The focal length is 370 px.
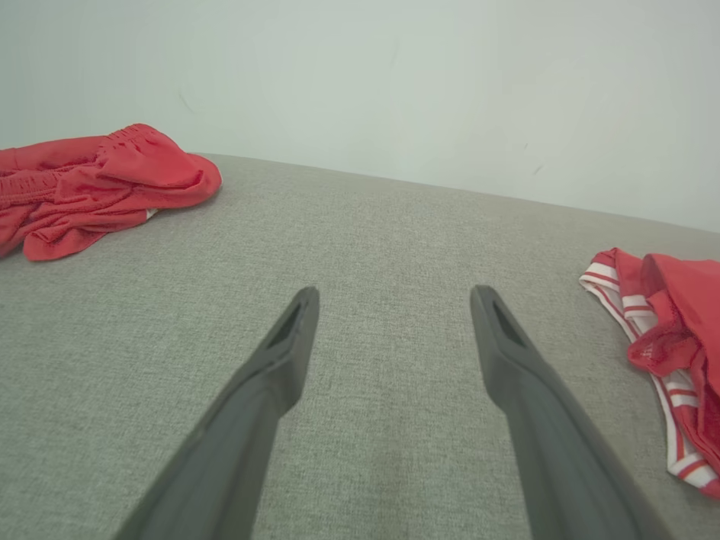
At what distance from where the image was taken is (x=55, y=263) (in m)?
0.265

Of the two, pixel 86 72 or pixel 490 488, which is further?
pixel 86 72

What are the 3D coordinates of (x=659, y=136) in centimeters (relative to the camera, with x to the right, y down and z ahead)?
(48.2, -21.7, 55.5)

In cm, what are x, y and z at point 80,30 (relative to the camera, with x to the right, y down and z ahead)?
(-40.9, -35.2, 56.4)

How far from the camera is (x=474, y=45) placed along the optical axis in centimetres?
52.5

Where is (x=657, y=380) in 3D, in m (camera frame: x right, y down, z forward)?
(0.184, 0.069, 0.208)

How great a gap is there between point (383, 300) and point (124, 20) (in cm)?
60.0

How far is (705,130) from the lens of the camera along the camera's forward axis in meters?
0.542

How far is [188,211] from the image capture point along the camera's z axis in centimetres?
33.1

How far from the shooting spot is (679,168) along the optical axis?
57.5 cm

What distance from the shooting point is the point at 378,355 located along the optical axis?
0.215 meters

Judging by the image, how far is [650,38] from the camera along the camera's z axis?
492 mm

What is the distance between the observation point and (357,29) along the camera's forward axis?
0.531m

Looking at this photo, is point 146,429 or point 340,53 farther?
point 340,53

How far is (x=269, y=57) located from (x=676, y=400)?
2.034 ft

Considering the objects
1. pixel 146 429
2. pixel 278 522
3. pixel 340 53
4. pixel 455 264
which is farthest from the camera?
pixel 340 53

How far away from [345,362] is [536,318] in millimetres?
138

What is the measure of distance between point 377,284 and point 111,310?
16.7 centimetres

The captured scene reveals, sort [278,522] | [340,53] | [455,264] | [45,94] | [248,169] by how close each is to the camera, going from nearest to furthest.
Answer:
[278,522]
[455,264]
[248,169]
[340,53]
[45,94]

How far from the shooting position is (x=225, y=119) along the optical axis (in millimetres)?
611

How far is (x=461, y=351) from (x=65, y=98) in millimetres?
738

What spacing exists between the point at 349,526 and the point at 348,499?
0.034 feet
